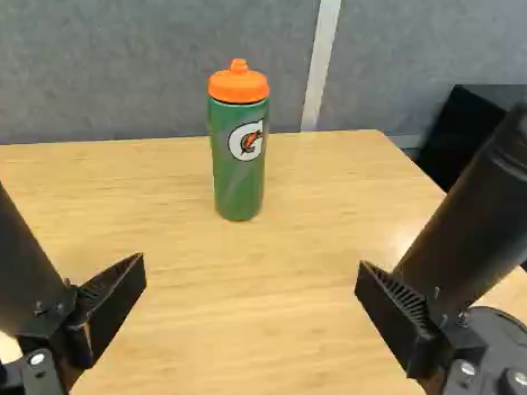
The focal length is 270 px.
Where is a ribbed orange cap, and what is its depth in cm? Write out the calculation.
Pixel: (238, 84)
Opposite edges: (210, 81), (266, 81)
Span in pixels = 266 - 210 = 56 px
True span: about 6.3 cm
Depth = focal length * true span / span in pixels = 270 * 6.3 / 56 = 30.4 cm
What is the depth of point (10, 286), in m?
0.227
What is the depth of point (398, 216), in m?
0.439
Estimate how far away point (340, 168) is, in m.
0.541
